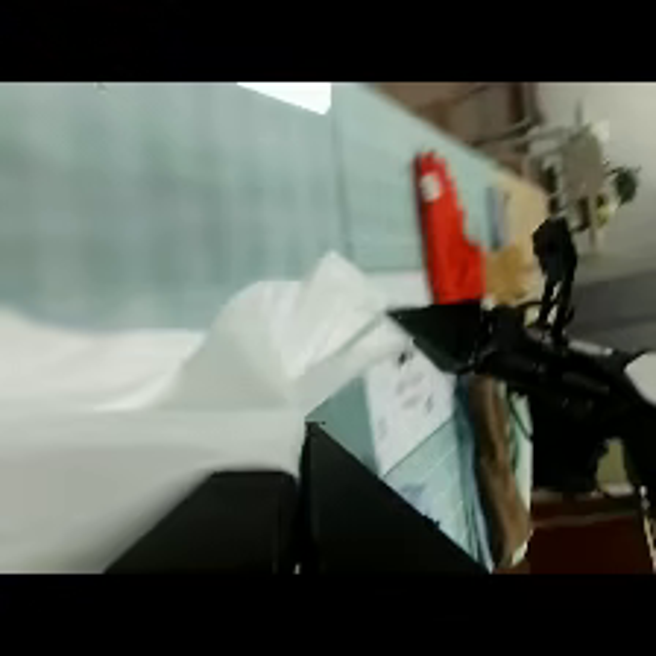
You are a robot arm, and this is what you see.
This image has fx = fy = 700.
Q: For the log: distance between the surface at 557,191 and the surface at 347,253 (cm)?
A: 426.8
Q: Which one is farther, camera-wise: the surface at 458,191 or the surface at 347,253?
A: surface at 458,191
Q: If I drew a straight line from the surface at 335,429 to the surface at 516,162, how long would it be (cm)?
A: 446.6
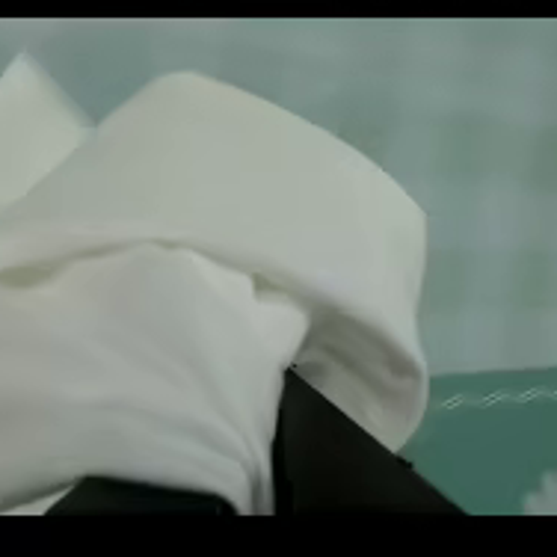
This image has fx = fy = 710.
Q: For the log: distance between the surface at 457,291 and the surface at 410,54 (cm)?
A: 15.9
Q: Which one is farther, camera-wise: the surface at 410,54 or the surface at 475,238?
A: surface at 475,238
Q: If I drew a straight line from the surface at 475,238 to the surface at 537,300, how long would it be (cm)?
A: 7.7
